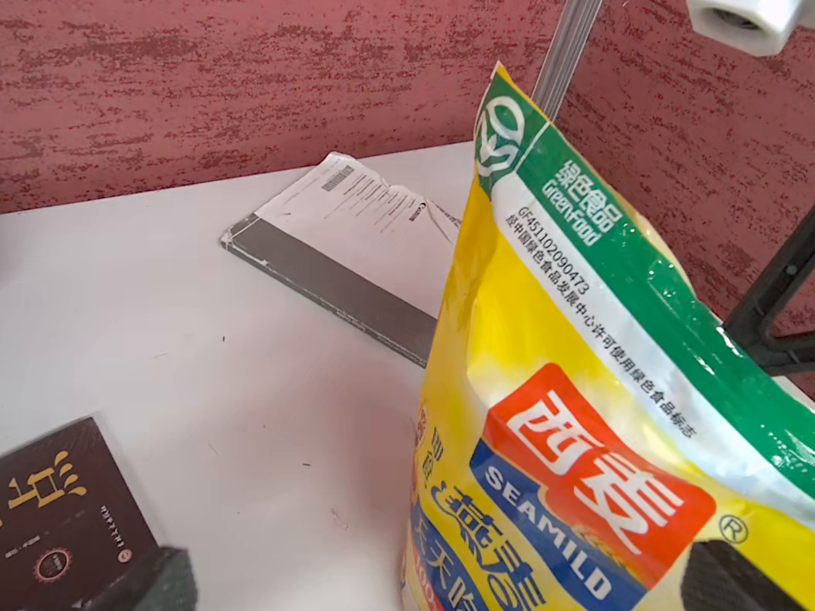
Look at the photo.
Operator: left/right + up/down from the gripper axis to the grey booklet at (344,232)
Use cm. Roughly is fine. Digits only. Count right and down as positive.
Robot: -9, 11
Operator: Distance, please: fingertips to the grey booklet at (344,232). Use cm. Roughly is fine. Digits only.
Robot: 43
